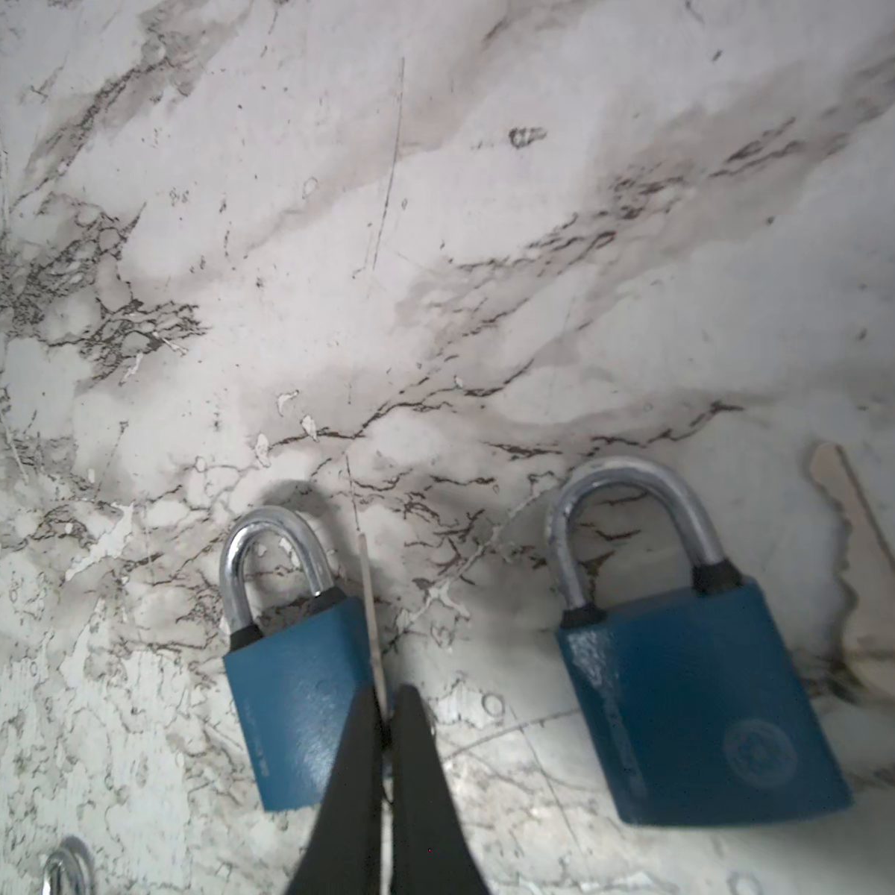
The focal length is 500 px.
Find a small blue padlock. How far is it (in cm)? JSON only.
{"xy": [711, 747], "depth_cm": 8.6}
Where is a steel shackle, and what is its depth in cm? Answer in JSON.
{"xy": [651, 476], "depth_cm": 10.2}
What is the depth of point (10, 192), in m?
0.231
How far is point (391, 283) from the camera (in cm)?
13.6
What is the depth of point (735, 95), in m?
0.101
